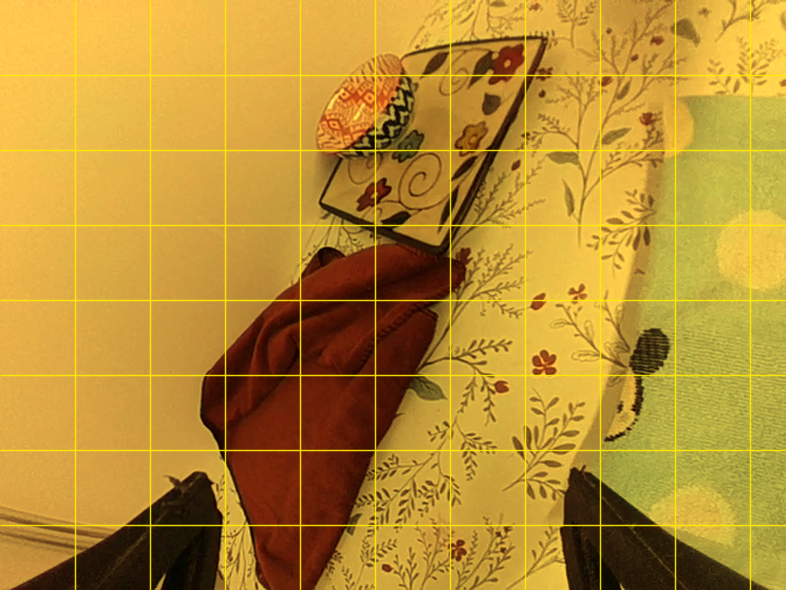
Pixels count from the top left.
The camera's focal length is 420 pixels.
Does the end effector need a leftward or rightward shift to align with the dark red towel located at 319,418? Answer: Left
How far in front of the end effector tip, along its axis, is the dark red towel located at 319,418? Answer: 0.199 m
